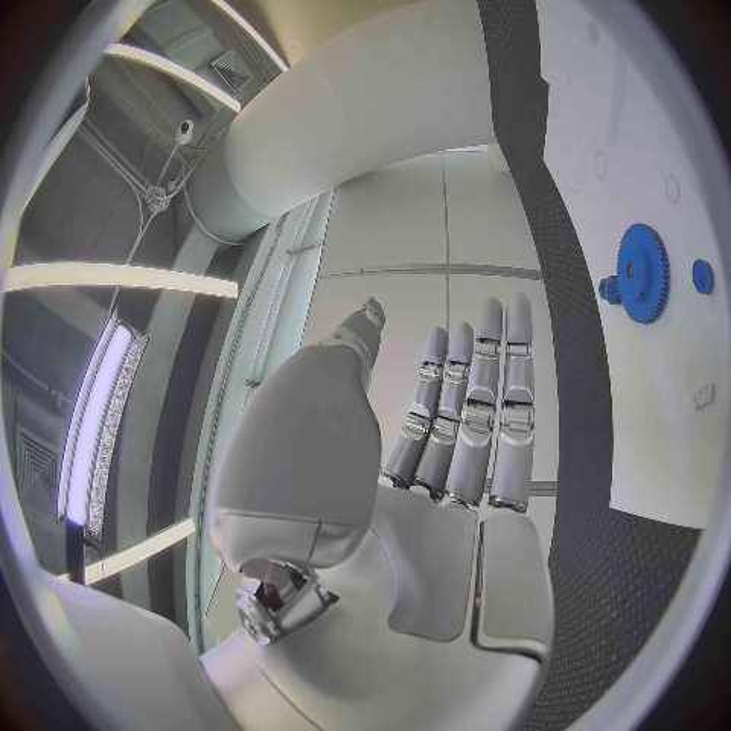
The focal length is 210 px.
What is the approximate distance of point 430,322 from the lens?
3.397 ft

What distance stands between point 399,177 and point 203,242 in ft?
5.726

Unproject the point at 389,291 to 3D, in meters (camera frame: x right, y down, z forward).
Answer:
(0.116, -0.356, 1.184)

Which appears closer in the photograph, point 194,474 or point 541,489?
point 541,489

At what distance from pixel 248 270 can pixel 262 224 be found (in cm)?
35.8

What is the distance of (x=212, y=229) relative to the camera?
1.425m

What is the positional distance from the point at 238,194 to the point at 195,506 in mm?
2066

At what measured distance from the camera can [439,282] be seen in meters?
1.064

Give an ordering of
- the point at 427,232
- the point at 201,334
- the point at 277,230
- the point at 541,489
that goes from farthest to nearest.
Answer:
the point at 277,230 > the point at 201,334 > the point at 427,232 > the point at 541,489

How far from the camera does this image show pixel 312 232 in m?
2.041

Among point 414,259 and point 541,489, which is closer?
point 541,489

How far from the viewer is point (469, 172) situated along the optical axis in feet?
3.564

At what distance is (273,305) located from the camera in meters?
2.034

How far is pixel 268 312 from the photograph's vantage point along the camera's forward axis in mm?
2021

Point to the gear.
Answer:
(641, 270)

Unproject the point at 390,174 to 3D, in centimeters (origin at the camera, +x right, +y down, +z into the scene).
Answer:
(16.8, -121.7, 136.9)

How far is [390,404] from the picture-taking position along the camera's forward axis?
1052mm

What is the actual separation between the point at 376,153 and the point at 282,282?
1508 mm
